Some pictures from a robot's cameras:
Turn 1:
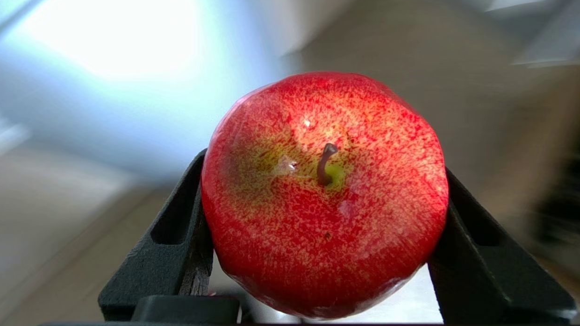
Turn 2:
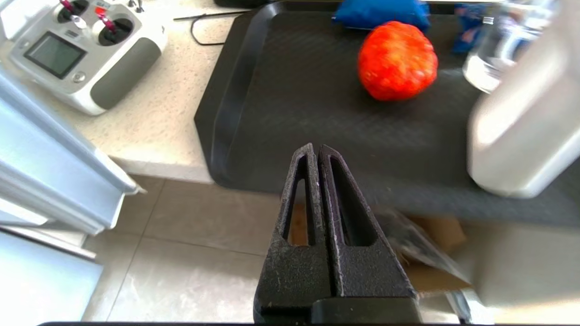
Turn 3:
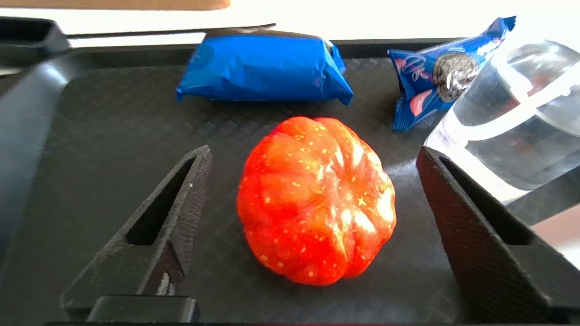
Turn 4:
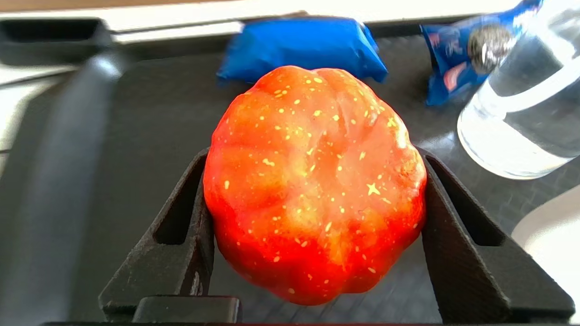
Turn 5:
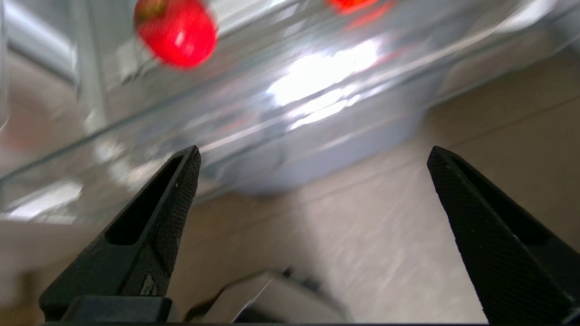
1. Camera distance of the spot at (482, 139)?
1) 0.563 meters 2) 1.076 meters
2) 1.076 meters
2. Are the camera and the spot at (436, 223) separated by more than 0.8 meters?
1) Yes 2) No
1) Yes
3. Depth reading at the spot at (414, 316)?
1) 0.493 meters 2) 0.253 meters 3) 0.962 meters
3) 0.962 meters
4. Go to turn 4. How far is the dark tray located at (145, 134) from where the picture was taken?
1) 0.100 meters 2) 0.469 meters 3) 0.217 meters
3) 0.217 meters
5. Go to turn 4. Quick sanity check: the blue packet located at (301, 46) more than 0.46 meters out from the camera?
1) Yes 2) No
2) No
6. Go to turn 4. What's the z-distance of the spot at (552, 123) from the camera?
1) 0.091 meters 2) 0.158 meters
2) 0.158 meters
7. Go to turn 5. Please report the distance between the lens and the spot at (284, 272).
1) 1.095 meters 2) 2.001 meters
1) 1.095 meters
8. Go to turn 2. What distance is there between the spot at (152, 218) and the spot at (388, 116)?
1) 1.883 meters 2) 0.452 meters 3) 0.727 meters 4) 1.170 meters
4) 1.170 meters
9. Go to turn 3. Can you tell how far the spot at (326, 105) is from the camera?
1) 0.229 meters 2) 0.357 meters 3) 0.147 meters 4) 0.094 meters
1) 0.229 meters
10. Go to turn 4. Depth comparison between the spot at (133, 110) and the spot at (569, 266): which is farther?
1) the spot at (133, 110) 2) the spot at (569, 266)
1) the spot at (133, 110)
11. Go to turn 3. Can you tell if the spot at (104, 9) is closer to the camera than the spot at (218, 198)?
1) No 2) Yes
1) No
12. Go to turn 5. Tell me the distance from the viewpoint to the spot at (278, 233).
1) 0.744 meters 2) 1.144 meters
2) 1.144 meters
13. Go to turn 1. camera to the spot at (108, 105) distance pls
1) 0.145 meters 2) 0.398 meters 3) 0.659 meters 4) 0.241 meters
3) 0.659 meters
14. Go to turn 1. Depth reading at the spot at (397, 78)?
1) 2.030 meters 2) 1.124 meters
2) 1.124 meters
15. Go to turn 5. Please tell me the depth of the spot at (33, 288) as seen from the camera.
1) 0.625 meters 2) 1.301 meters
2) 1.301 meters
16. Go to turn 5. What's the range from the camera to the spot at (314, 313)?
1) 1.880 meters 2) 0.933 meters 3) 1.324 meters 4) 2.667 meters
2) 0.933 meters
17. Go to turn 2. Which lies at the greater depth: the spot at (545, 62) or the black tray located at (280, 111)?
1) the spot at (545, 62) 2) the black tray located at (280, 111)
2) the black tray located at (280, 111)
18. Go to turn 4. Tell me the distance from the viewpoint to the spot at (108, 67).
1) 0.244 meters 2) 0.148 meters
1) 0.244 meters
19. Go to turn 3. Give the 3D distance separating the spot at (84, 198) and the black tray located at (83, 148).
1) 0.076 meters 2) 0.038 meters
2) 0.038 meters
